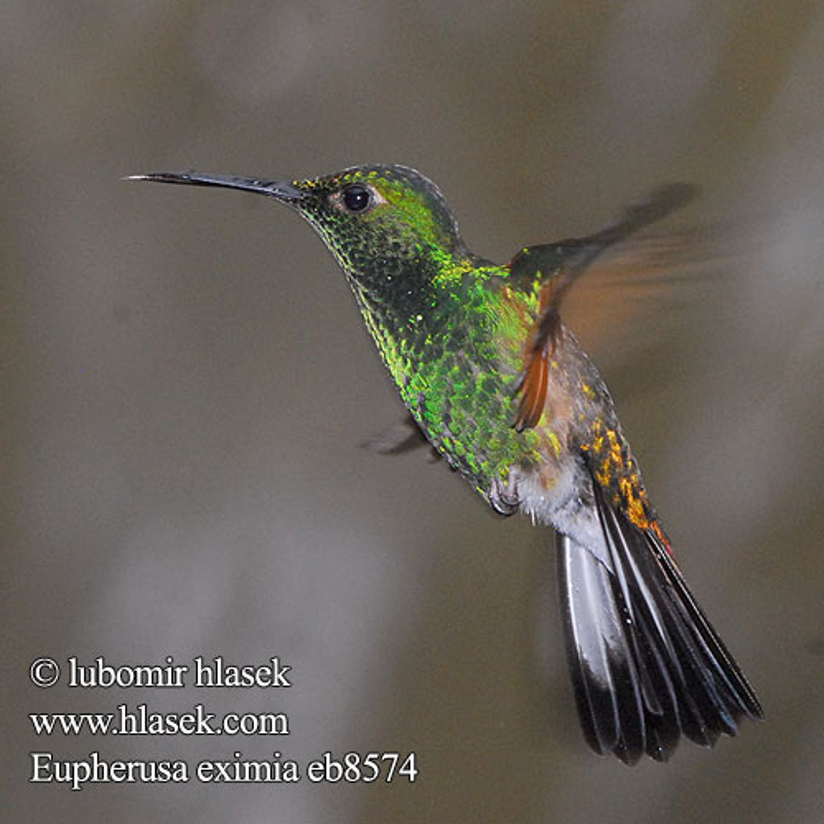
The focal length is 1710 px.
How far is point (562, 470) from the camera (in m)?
0.189
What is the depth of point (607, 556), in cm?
19.5
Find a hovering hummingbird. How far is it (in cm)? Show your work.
Pixel: (529, 437)
Endpoints: (371, 165), (712, 744)
Apparent size = √((712 - 371)² + (744 - 165)²) = 672 px
Real size ≈ 7.4 cm
Distance from the camera = focal length × real size / apparent size = 1710 × 7.4 / 672 = 18.8 cm
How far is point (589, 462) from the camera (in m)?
0.191
